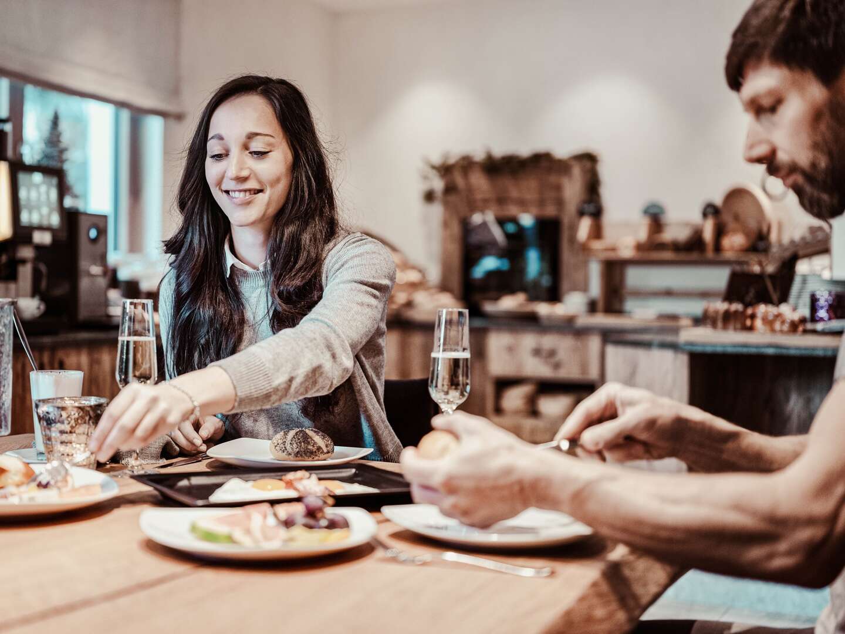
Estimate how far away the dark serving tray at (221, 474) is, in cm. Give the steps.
Edges: (140, 482), (408, 484)
Actual size ≈ 37.8 cm
Apparent size = sqrt((408 - 140)^2 + (484 - 482)^2) = 268 px
Focal length ≈ 910 px
Distance = focal length * actual size / apparent size = 910 * 37.8 / 268 = 128.4 cm
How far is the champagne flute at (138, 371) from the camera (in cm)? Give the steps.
Edges: (134, 299), (139, 469)
Actual size ≈ 26.5 cm
Apparent size = sqrt((139 - 134)^2 + (469 - 299)^2) = 170 px
Distance = focal length * actual size / apparent size = 910 * 26.5 / 170 = 141.9 cm
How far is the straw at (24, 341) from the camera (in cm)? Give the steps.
Edges: (13, 307), (36, 370)
Actual size ≈ 12.3 cm
Apparent size = sqrt((36 - 13)^2 + (370 - 307)^2) = 67 px
Distance = focal length * actual size / apparent size = 910 * 12.3 / 67 = 167.1 cm
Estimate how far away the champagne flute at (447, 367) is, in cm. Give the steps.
Edges: (449, 307), (449, 413)
Actual size ≈ 17.0 cm
Apparent size = 413 - 307 = 106 px
Distance = focal length * actual size / apparent size = 910 * 17.0 / 106 = 145.9 cm
